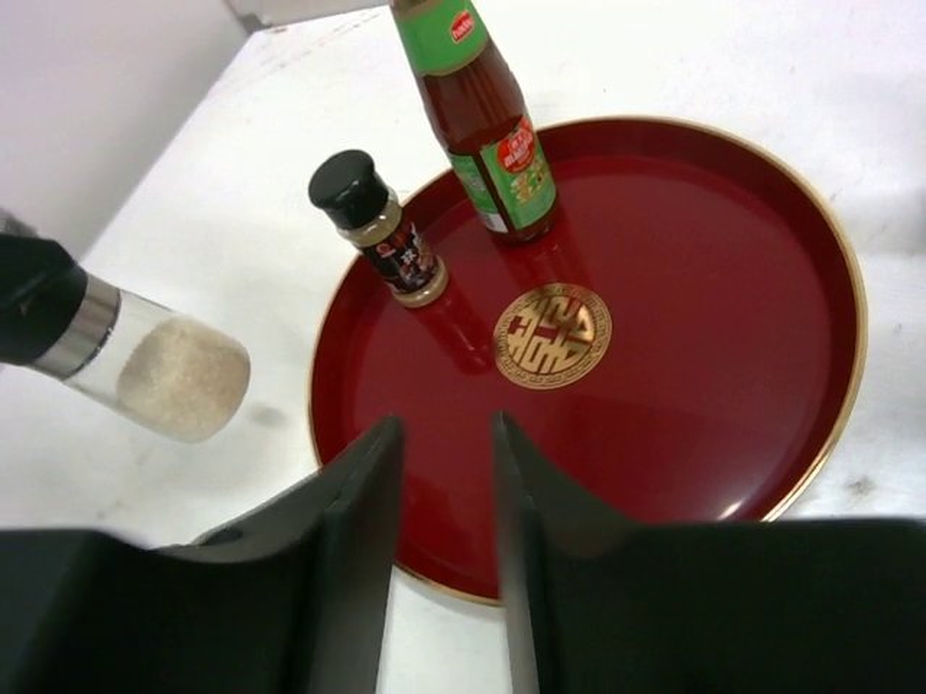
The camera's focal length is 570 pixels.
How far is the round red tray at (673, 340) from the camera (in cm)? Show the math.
Real span ~ 29.5 cm
Edges: (311, 426), (855, 265)
Apparent span = sqrt((855 - 311)**2 + (426 - 265)**2) = 567 px
Distance from the camera = focal length * real span / apparent span = 570 * 29.5 / 567 = 29.7 cm
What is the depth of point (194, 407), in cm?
28.1
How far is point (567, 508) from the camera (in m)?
0.08
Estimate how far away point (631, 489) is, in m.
0.27
